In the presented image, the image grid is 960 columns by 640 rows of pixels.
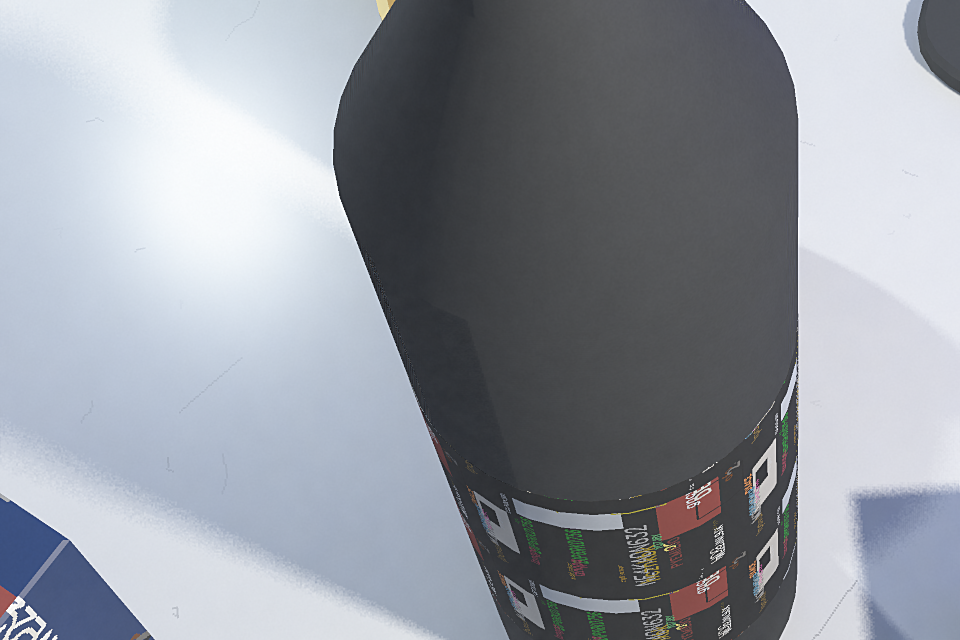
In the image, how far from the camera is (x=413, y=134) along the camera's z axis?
347mm

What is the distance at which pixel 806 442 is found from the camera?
0.591 m

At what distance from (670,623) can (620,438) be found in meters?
0.112

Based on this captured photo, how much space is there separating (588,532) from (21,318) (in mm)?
276

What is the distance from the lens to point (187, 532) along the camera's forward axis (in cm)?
60.5

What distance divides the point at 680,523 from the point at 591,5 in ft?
0.507

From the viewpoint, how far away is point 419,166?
349 millimetres

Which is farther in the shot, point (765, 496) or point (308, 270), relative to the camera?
point (308, 270)

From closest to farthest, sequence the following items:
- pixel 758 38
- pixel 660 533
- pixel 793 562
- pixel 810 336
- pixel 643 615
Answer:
pixel 758 38
pixel 660 533
pixel 643 615
pixel 793 562
pixel 810 336

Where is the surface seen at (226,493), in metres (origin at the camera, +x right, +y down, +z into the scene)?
(-0.077, 0.053, 0.609)

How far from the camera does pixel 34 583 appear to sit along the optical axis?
0.384 metres

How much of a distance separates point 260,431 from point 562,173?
298mm

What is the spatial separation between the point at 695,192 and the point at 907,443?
0.261 m

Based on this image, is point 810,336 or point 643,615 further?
point 810,336

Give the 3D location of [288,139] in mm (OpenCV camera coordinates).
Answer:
(-64, -60, 668)

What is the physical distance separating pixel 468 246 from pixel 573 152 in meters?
0.028

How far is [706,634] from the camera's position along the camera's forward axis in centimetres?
50.9

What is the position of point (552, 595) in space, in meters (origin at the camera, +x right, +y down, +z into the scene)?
(0.018, 0.067, 0.484)

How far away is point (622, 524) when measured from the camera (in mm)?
435

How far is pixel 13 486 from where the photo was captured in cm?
62.1

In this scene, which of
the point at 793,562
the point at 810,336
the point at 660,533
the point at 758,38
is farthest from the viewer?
the point at 810,336

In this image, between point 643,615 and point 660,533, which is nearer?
point 660,533

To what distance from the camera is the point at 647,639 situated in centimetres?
50.1
